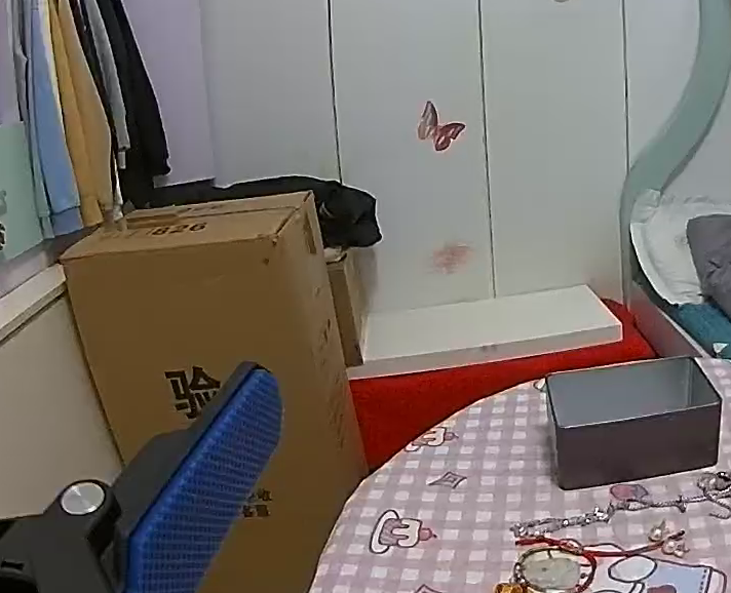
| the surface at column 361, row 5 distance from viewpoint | 5.0 feet. |
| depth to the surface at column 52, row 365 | 3.4 feet. |
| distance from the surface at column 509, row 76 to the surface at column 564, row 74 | 0.5 feet. |
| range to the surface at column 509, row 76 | 5.1 feet. |
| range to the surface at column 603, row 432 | 1.6 feet. |
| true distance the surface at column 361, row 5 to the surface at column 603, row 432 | 4.5 feet. |
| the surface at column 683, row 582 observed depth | 1.2 feet. |
